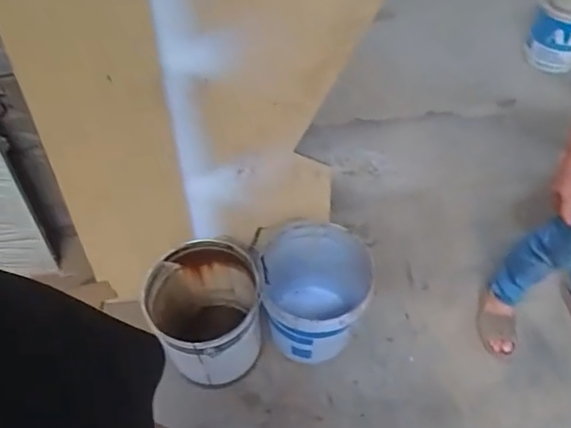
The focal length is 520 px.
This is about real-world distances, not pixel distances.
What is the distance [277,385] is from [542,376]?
76.3cm

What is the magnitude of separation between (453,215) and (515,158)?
0.498m

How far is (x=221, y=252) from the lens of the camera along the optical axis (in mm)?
1382

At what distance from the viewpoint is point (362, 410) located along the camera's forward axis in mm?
1436

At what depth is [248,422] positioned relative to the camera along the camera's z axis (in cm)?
142.8

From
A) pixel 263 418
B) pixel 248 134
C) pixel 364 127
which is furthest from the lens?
pixel 364 127

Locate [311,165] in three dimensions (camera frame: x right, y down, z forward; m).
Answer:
(0.068, -0.124, 1.346)

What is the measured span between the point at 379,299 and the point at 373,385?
24.9cm

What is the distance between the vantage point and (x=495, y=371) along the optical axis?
59.14 inches

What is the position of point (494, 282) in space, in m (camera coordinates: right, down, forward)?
(0.636, 0.210, 1.597)

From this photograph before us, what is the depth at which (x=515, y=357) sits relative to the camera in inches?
59.88

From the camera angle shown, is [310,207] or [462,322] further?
[462,322]

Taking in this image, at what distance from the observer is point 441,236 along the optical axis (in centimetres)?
171.0

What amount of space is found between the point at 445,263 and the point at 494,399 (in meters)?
0.423

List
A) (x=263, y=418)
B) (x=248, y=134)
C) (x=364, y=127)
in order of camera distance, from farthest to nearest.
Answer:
(x=364, y=127)
(x=263, y=418)
(x=248, y=134)

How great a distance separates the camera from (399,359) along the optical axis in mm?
1511

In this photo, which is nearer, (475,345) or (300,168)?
(300,168)

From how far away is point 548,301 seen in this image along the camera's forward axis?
1569 mm

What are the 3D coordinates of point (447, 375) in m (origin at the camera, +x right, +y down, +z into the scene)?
(0.463, 0.461, 1.497)

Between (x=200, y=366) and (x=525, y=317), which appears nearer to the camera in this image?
(x=200, y=366)

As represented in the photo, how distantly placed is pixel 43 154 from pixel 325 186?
0.772 meters

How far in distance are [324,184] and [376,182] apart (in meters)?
0.709

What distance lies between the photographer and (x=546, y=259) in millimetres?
1320
